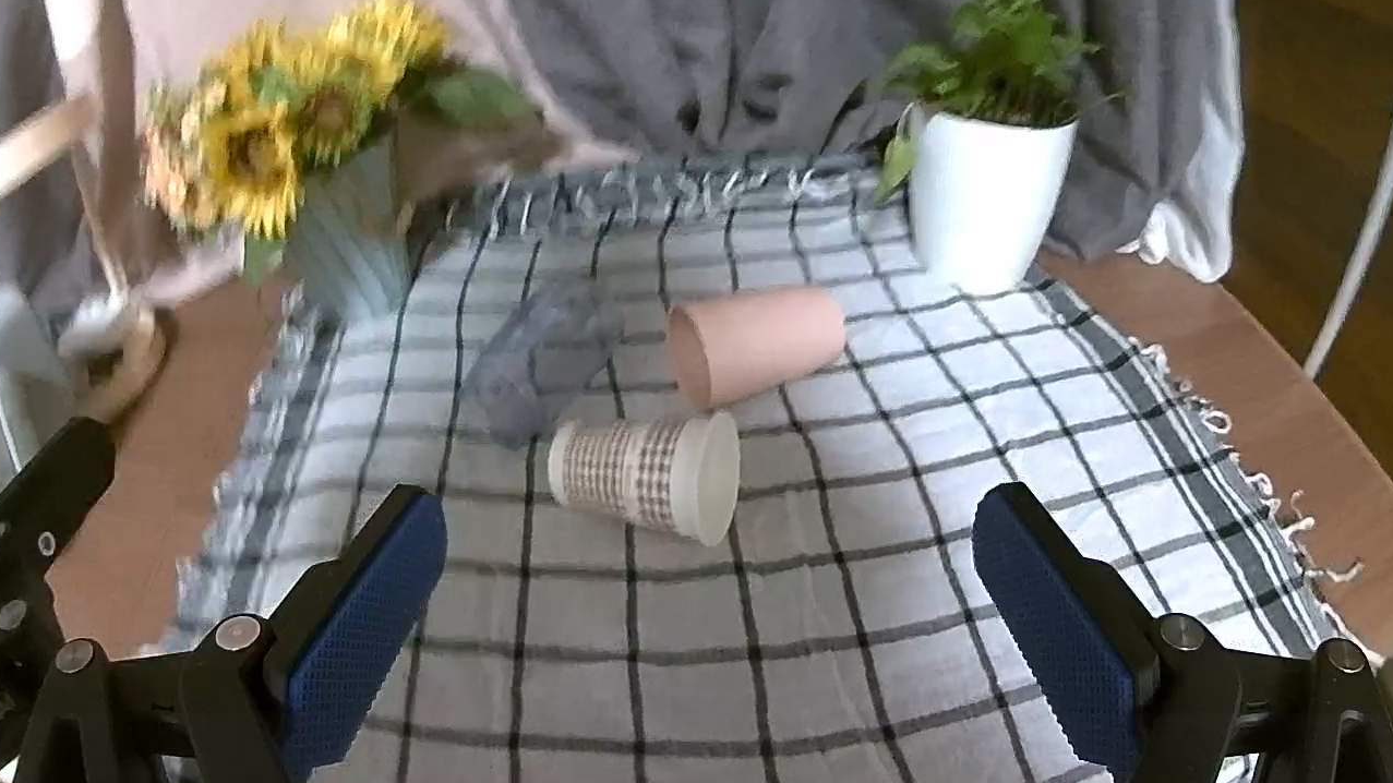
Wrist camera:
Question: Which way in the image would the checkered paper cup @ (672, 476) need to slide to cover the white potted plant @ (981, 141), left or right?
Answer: right

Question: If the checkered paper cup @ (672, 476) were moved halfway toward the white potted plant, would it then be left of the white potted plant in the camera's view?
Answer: yes

